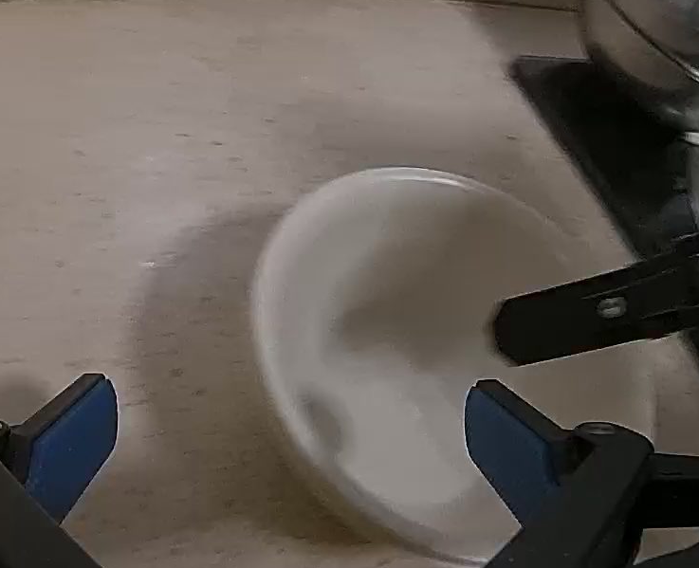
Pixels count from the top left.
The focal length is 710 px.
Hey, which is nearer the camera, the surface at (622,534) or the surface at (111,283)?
Closer: the surface at (622,534)
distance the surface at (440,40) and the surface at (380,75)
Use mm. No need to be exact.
Around 58 mm.
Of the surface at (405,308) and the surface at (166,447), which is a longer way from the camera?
The surface at (405,308), by depth.
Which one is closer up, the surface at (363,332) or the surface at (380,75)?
Going with the surface at (363,332).
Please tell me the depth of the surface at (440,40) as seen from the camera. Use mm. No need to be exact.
The camera is 352 mm from the surface at (440,40).
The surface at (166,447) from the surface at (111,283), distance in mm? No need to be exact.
It comes to 55 mm.
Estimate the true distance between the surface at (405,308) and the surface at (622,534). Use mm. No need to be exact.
Somewhere around 144 mm.
